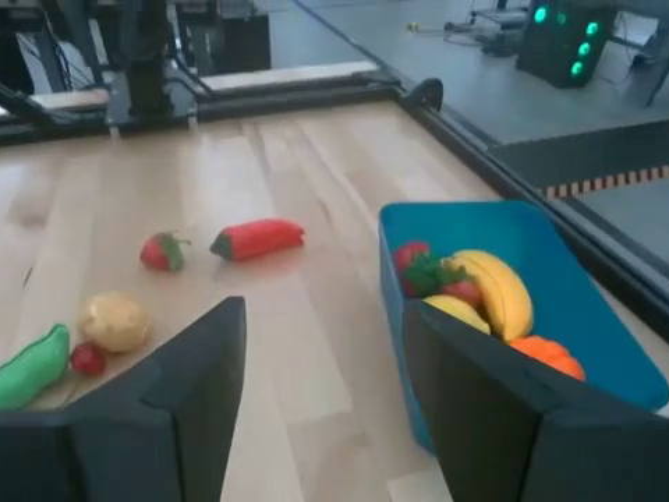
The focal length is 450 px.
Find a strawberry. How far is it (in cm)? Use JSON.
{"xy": [162, 257], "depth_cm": 39.6}
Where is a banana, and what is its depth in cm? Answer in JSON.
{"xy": [505, 294], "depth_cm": 33.0}
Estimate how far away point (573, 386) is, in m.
0.063
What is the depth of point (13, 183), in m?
0.539
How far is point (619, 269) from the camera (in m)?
0.366
